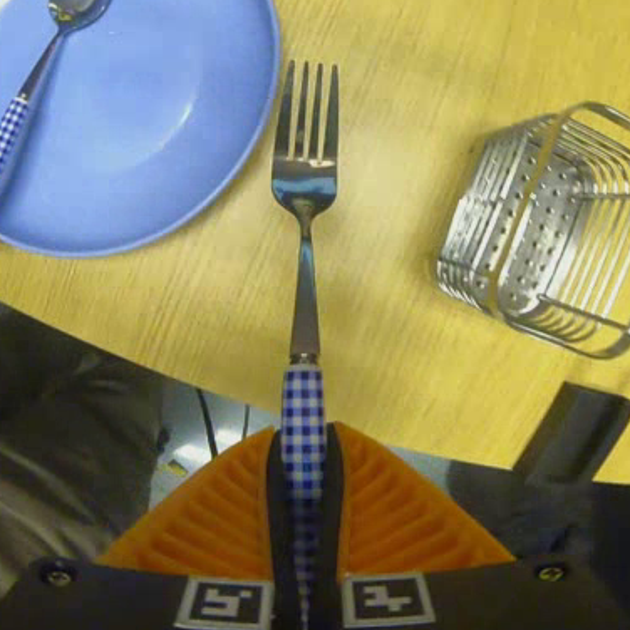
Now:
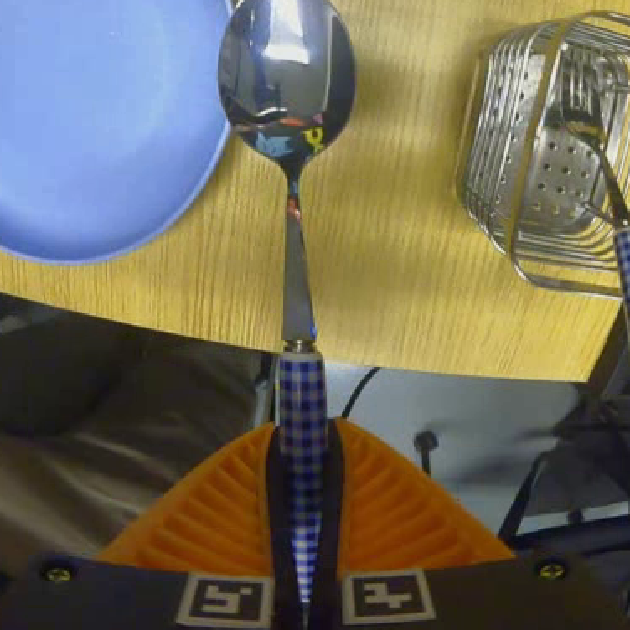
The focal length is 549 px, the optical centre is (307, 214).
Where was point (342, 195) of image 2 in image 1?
[325, 249]
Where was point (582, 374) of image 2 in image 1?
[508, 460]
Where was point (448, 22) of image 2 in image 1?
[450, 116]
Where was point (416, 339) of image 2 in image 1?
[357, 400]
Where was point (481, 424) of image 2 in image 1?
hidden
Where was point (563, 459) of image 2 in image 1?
hidden
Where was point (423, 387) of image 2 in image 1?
hidden
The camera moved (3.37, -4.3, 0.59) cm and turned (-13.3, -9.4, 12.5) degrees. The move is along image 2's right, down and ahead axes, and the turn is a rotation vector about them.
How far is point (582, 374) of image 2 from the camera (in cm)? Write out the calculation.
In image 1: (508, 460)
Lens distortion: too large to triangulate
Estimated depth: about 29.6 cm
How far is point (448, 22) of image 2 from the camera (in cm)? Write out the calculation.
In image 1: (450, 116)
Lens distortion: too large to triangulate
Estimated depth: about 24.9 cm
